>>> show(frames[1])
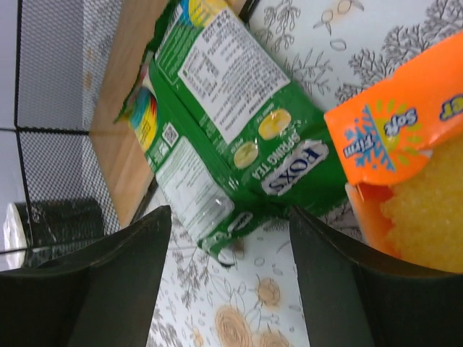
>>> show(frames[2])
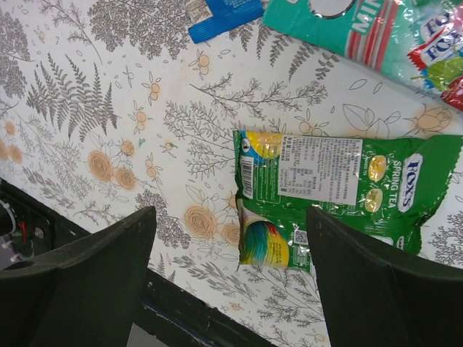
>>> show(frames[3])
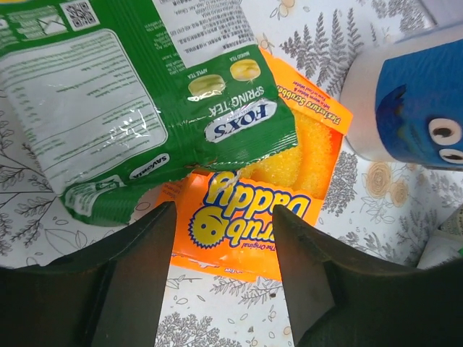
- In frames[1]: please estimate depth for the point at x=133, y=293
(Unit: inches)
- 3.7 in
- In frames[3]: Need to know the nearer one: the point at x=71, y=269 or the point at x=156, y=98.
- the point at x=71, y=269
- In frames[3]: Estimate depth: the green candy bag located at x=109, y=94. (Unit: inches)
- 4.9 in
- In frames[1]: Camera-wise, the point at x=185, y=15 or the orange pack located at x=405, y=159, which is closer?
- the orange pack located at x=405, y=159
